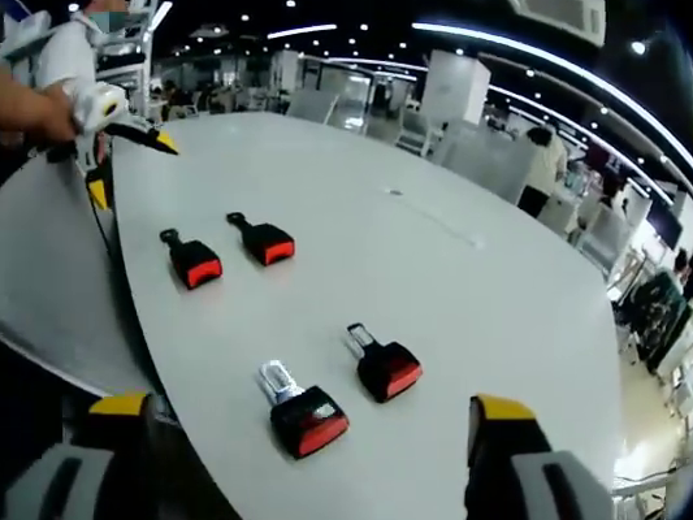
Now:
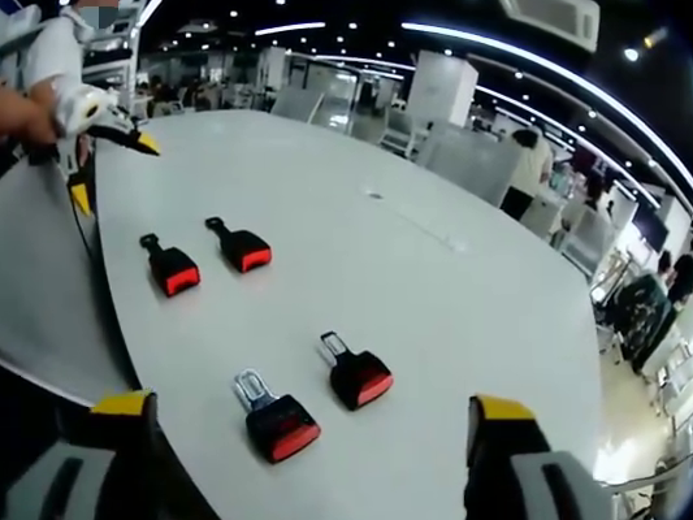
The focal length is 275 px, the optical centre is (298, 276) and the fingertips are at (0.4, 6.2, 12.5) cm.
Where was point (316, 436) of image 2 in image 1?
[344, 429]
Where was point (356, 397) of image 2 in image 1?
[385, 389]
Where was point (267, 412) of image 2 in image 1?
[293, 405]
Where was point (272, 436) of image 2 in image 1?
[298, 430]
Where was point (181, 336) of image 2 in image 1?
[203, 328]
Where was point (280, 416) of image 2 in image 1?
[306, 409]
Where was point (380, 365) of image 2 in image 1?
[409, 356]
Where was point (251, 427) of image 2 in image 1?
[276, 420]
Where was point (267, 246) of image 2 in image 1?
[290, 238]
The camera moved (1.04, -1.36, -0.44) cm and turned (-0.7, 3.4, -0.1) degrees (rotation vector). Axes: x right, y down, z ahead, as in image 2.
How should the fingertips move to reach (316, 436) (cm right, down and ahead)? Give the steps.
Match in image 1: (344, 429)
Lens distortion: too large to triangulate
Depth: about 20.3 cm
Right of the camera: about 1.5 cm
Down from the camera: about 13.5 cm
From the fingertips = (right, down, depth) - fingertips = (1.5, 13.5, 20.3) - (0.4, 6.2, 12.5) = (1.1, 7.3, 7.8) cm
Between the fingers? no
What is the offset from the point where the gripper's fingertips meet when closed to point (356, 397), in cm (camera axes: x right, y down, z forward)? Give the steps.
Match in image 1: (385, 389)
Lens distortion: large, but it mostly cancels out here
Without the rotation = (385, 389) rotated by (0.7, -3.4, 0.1) degrees = (367, 383)
Disparity in y = 383 - 397 = -14 px
Pixels from centre = 383 - 276 = 107 px
Depth = (focal length * move down - pixels from centre * move ahead) / disparity = (275 * (-1.36) - 107 * (-0.44)) / (-14) = (-374 - (-47.08)) / (-14) = -326.92 / (-14) = 23.4 cm
Right of the camera: about 5.4 cm
Down from the camera: about 11.3 cm
From the fingertips = (right, down, depth) - fingertips = (5.4, 11.3, 23.4) - (0.4, 6.2, 12.5) = (5.0, 5.1, 10.9) cm
Between the fingers? no
